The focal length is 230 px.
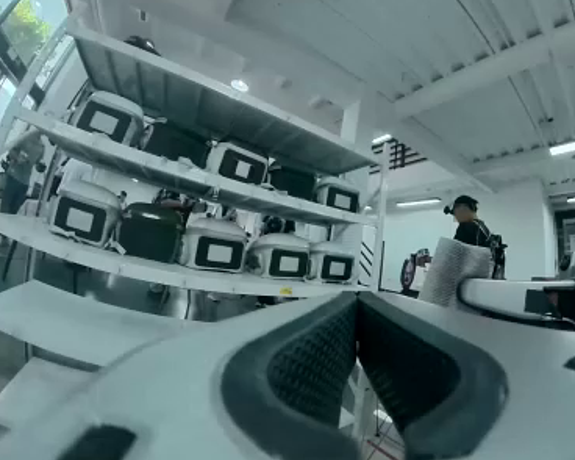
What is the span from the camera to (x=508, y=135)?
2.059m

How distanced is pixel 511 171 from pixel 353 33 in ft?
12.157

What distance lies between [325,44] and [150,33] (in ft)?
7.347

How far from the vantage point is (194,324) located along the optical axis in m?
1.508

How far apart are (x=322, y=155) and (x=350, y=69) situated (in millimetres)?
1184

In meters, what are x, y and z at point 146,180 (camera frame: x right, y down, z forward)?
(-0.900, -0.269, 1.436)

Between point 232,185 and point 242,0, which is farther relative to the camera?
point 242,0

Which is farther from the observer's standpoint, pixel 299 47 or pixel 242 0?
pixel 299 47

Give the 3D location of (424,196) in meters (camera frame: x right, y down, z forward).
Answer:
(3.081, -0.677, 4.724)

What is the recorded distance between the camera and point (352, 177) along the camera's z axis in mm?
1931

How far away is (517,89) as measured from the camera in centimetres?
132.2

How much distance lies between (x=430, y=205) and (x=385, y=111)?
3.326m

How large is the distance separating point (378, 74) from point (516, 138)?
2.259 m

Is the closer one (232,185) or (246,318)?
(246,318)

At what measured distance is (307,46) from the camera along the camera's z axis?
1.775m

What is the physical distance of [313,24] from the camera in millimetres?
1490

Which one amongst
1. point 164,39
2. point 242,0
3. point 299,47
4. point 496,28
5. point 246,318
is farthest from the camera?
point 164,39

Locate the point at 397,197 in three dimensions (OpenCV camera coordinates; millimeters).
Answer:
(2549, -690, 5065)

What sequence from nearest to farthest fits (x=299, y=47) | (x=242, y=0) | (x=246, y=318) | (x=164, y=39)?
(x=246, y=318) < (x=242, y=0) < (x=299, y=47) < (x=164, y=39)

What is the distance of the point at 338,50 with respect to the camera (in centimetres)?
172.1

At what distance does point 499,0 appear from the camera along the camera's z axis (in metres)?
0.670

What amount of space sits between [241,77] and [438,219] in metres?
4.665

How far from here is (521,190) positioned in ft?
10.182
